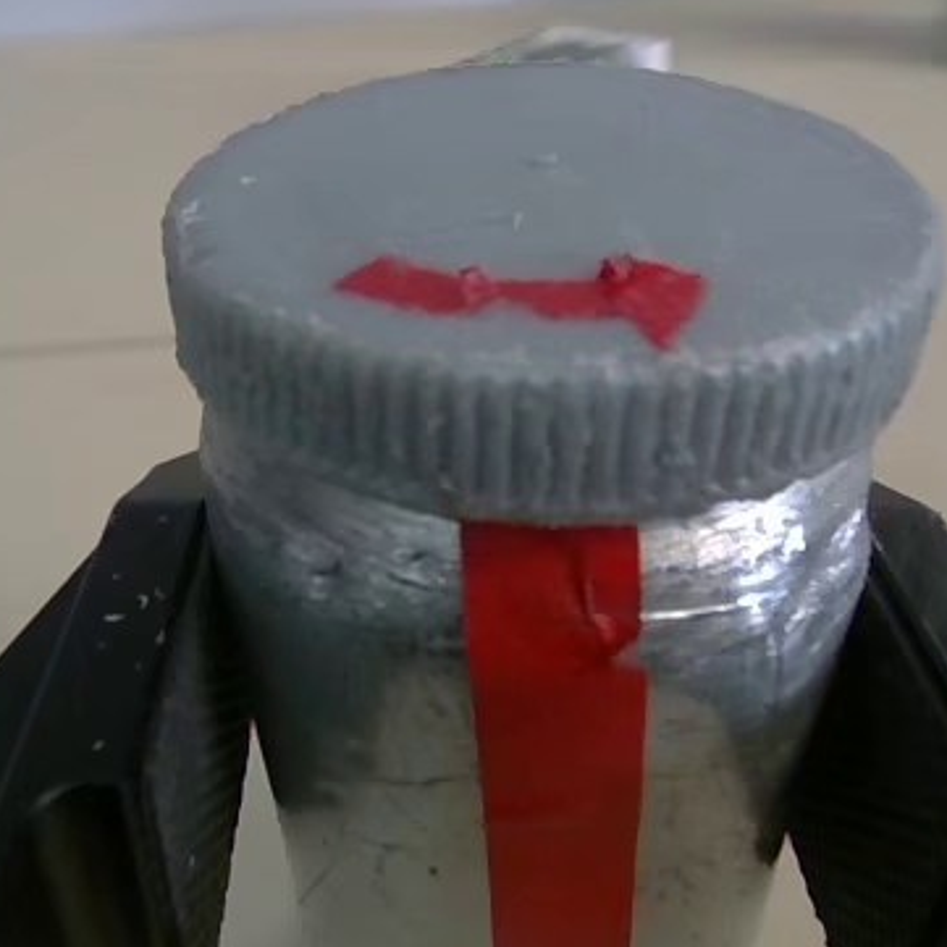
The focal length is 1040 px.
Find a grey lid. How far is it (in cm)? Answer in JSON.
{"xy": [546, 169], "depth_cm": 6.9}
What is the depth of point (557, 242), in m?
0.062
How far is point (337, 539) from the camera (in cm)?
6.0
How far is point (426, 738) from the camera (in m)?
0.063
